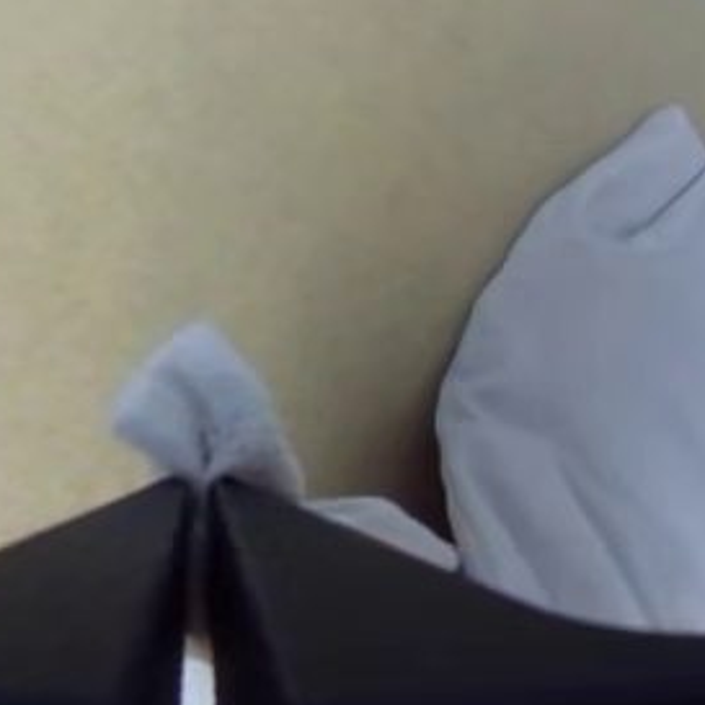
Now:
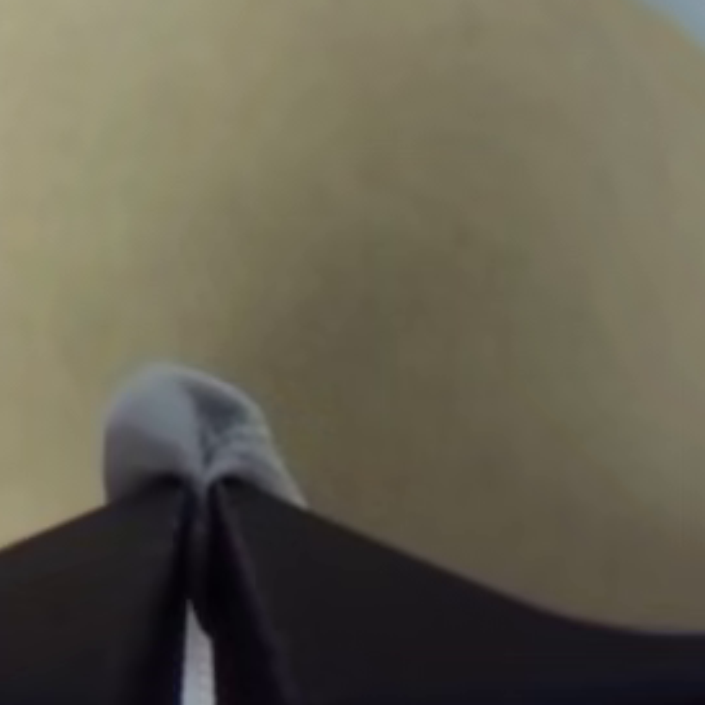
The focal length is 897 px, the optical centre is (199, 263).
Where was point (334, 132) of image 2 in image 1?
out of view
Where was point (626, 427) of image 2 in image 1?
[483, 120]
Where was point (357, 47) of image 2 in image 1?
out of view
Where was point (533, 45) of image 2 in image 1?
out of view
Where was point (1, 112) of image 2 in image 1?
out of view
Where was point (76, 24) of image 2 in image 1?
out of view
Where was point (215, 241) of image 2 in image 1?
out of view
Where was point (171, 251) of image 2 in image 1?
out of view
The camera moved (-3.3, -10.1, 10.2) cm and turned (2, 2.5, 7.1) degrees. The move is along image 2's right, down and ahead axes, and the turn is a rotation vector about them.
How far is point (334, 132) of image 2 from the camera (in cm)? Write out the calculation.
Same point in image 1: out of view, so can't triangulate
Estimated depth ~ 22.4 cm
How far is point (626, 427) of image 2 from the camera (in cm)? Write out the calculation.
Same point in image 1: (483, 120)
Lens distortion: too large to triangulate
Estimated depth ~ 22.7 cm
